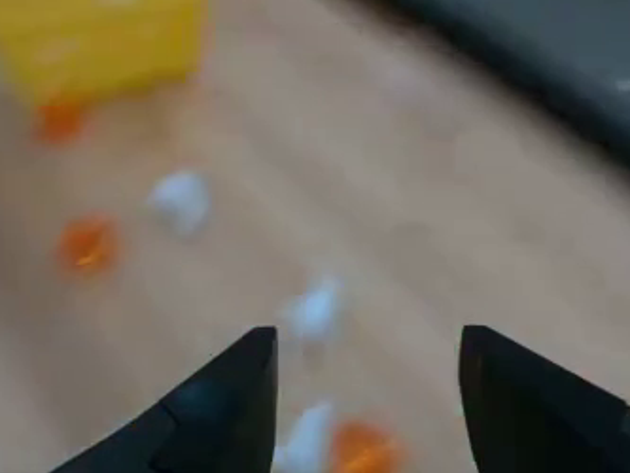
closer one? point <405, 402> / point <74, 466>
Point <74, 466>

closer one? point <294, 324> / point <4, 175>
Point <294, 324>

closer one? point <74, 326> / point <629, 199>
Point <74, 326>

